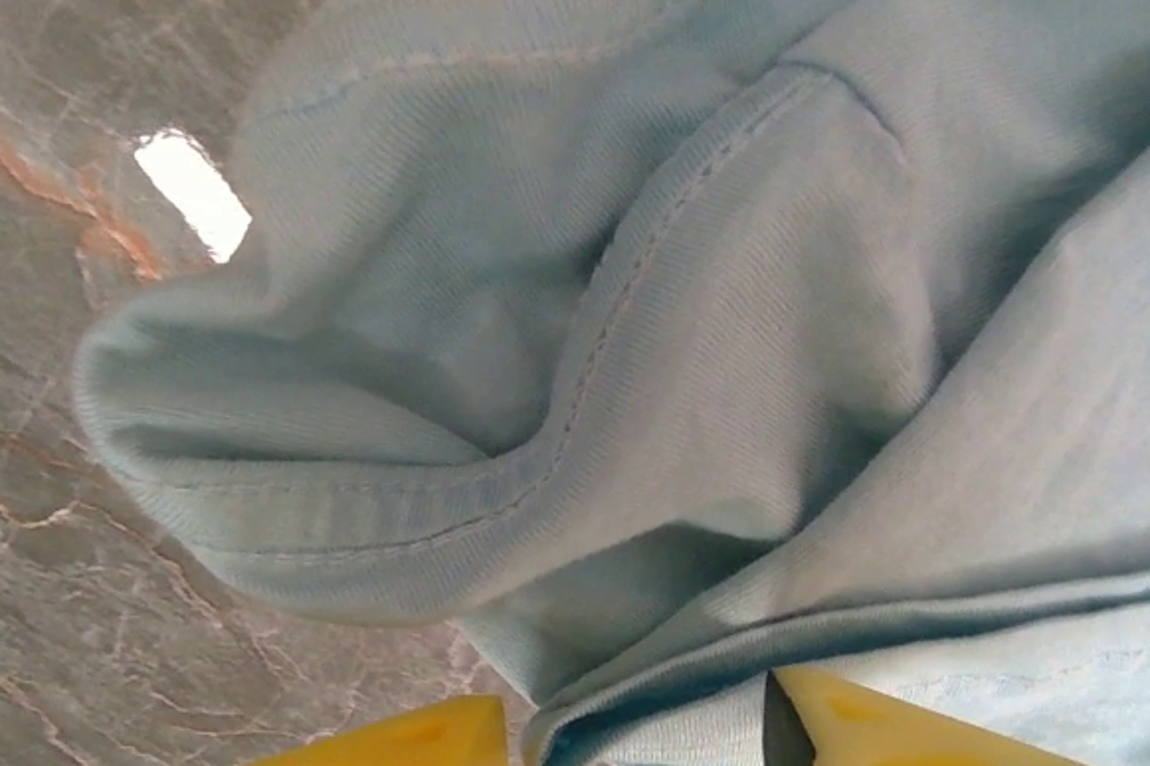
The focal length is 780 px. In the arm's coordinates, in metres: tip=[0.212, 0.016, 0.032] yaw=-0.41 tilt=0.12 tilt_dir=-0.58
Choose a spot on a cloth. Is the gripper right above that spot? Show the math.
Cloth: pixel (697, 317)
Going straight down, the gripper lands at: (627, 674)
Offset right in the picture ≈ 0.008 m
Offset up in the picture ≈ 0.048 m
Picture right, in the arm's axes = (cos(yaw), sin(yaw)) = (cos(-0.41), sin(-0.41)) = (0.917, -0.399)
Picture up, in the arm's axes = (-sin(yaw), cos(yaw)) = (0.399, 0.917)
Move = offset right * picture right + offset up * picture up = 0.008 * (0.917, -0.399) + 0.048 * (0.399, 0.917) = (0.026, 0.041) m
New position = tip + move = (0.212, 0.016) + (0.026, 0.041) = (0.238, 0.057) m
Distance to move = sqrt(0.026^2 + 0.041^2) = 0.049 m
Lined up (within 0.02 m)? 0.049 >= 0.02, so no
